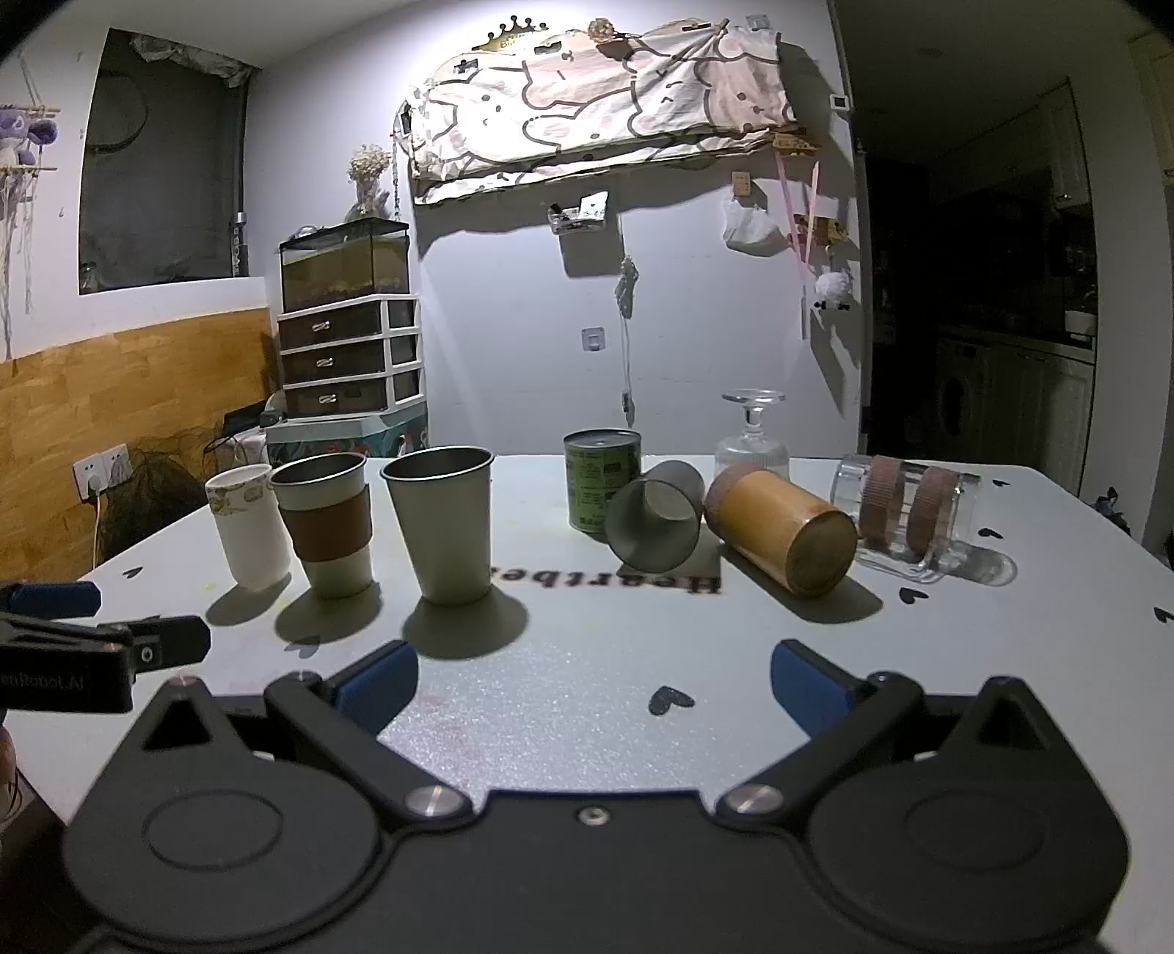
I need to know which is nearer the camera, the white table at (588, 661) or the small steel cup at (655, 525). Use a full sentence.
In the comparison between the white table and the small steel cup at (655, 525), the closer to the camera is the white table.
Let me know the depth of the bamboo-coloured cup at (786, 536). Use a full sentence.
The range from the camera to the bamboo-coloured cup at (786, 536) is 345 mm.
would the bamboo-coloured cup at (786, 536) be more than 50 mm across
Yes
